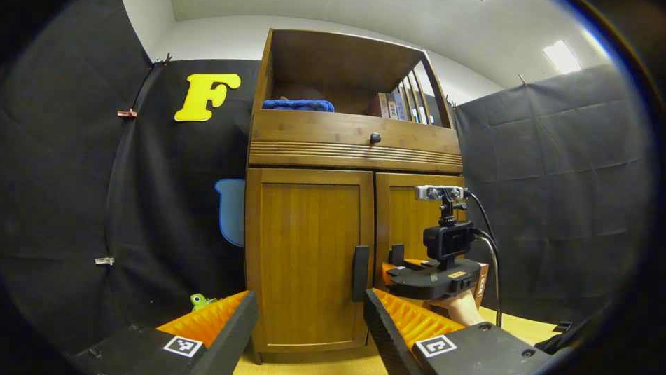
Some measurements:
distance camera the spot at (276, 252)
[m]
around 0.433 m

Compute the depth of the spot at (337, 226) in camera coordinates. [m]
around 0.468 m

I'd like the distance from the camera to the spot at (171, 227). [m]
around 0.738 m

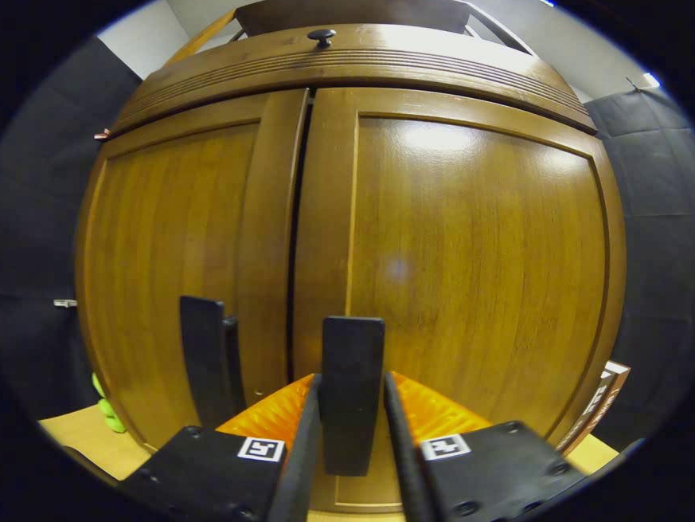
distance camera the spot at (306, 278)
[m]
around 0.151 m

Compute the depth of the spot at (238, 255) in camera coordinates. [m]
around 0.156 m

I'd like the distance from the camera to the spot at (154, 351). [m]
around 0.158 m

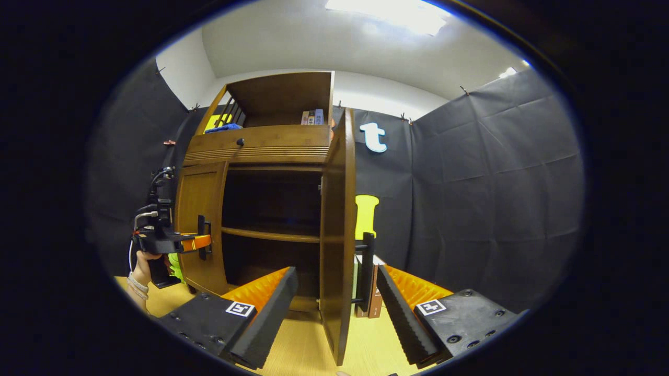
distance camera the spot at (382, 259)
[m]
around 1.018 m

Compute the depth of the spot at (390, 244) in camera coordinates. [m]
around 1.036 m

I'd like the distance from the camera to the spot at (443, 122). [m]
around 0.873 m

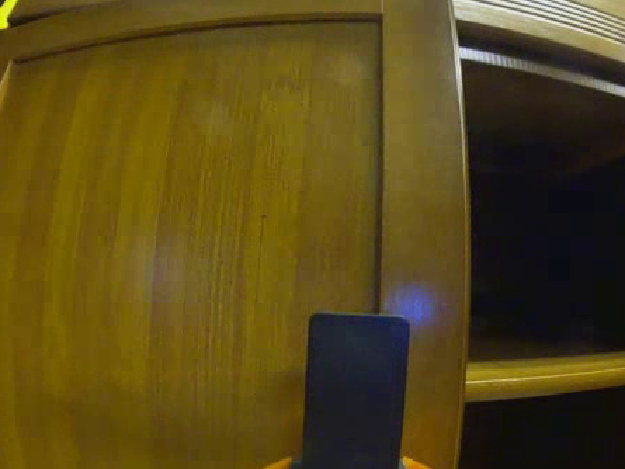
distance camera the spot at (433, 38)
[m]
around 0.176 m

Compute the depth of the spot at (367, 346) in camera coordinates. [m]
around 0.122 m

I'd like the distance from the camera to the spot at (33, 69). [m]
around 0.195 m

